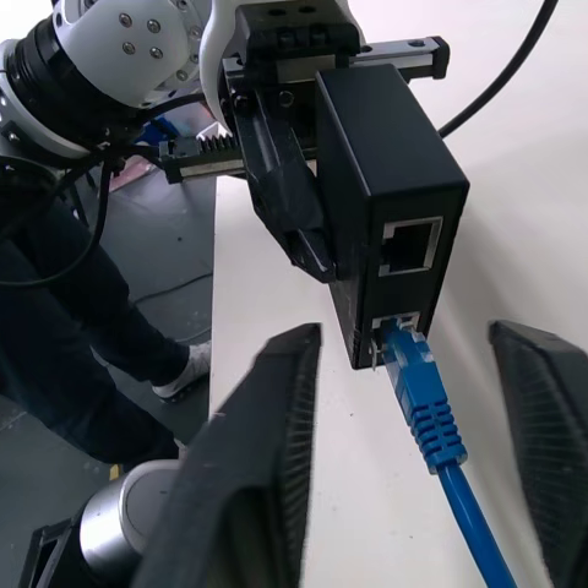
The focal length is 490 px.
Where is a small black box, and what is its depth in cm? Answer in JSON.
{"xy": [395, 186], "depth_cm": 9.0}
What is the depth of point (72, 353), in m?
0.787
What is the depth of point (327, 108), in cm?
10.7
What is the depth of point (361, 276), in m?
0.103
